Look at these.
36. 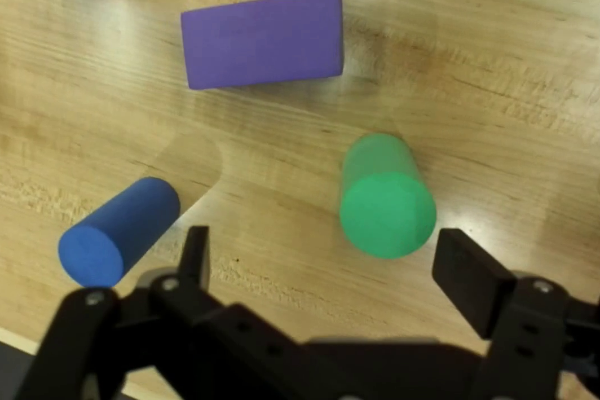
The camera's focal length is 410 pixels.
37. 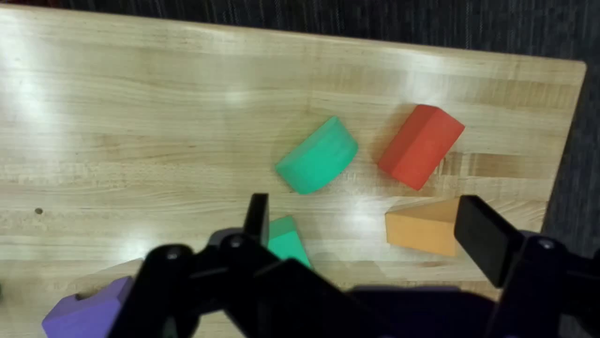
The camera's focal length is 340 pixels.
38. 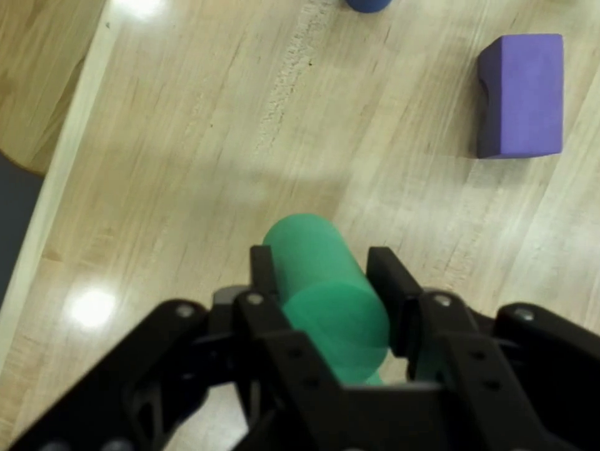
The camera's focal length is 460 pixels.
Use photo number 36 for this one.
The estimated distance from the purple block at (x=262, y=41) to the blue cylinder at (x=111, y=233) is one hundred twenty-two millimetres.
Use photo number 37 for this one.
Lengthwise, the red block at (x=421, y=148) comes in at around seventy-seven millimetres.
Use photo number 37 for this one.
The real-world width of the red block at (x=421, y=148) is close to fifty-one millimetres.
